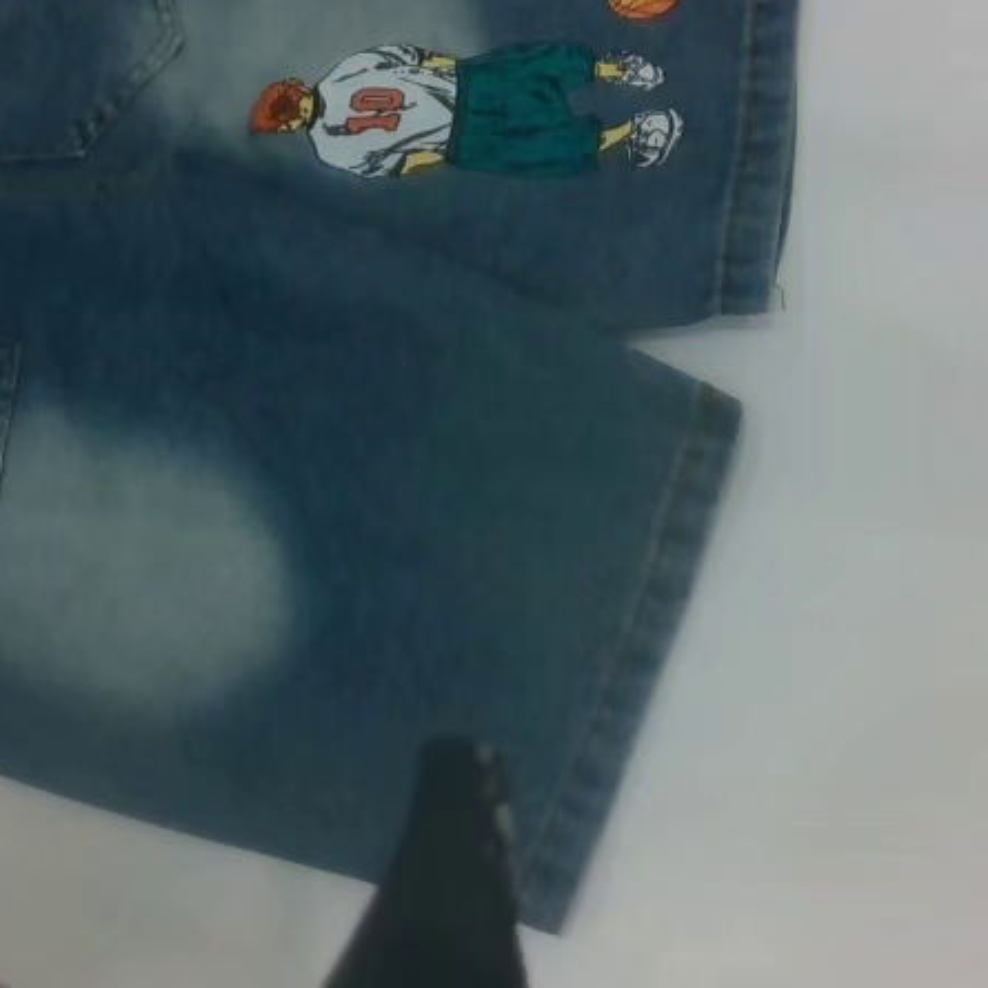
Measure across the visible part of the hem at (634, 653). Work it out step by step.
Actual span ≈ 18.4 cm
Opposite edges: (531, 923), (732, 399)
Span in the image = √((732 − 531)² + (923 − 399)²) = 561 px
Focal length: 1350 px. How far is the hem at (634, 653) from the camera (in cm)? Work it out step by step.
Distance from the camera = focal length × actual span / span in the image = 1350 × 18.4 / 561 = 44.3 cm
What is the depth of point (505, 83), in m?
0.546
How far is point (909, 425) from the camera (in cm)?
44.1
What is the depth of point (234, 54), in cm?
58.2
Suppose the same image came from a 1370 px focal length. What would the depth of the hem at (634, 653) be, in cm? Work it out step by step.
Distance from the camera = focal length × actual span / span in the image = 1370 × 18.4 / 561 = 44.9 cm
